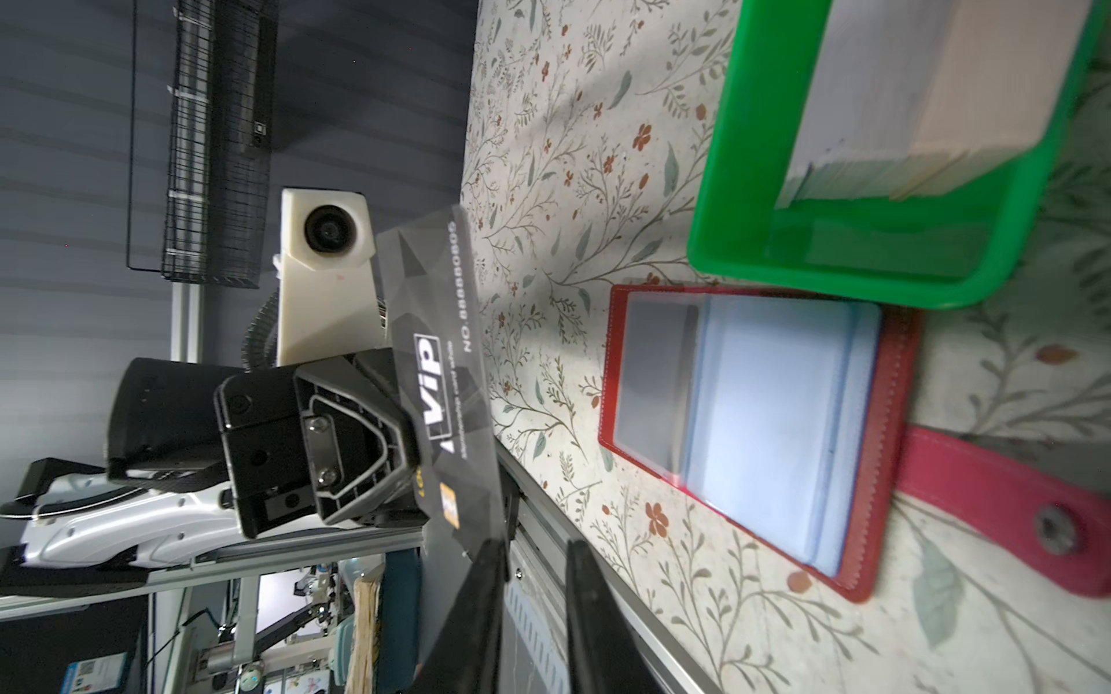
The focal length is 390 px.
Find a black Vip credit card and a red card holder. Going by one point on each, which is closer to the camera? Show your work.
Black Vip credit card: at (426, 264), depth ≈ 9.7 cm
Red card holder: at (900, 328), depth ≈ 13.0 cm
Depths: 9.7 < 13.0
Answer: black Vip credit card
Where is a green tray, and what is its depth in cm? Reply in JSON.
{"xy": [920, 251], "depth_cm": 13.2}
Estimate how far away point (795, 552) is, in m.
0.155
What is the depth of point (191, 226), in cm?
53.2
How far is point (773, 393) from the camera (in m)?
0.164
